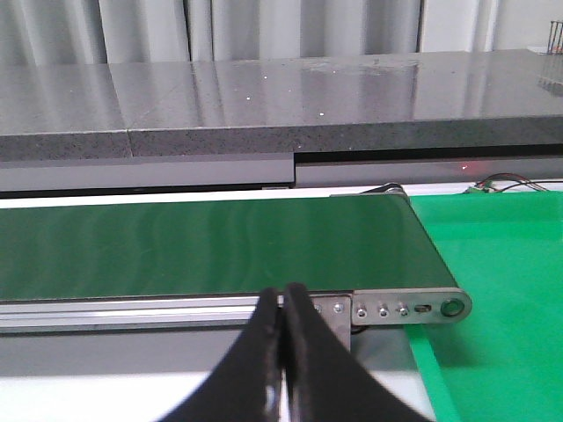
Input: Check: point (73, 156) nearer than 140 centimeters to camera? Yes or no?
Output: Yes
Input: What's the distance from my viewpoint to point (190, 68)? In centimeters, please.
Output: Around 103.0 centimeters
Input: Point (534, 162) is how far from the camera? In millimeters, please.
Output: Around 605 millimeters
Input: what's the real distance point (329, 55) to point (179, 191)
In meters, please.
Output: Around 0.725 meters
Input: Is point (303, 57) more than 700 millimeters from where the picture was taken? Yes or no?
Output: Yes
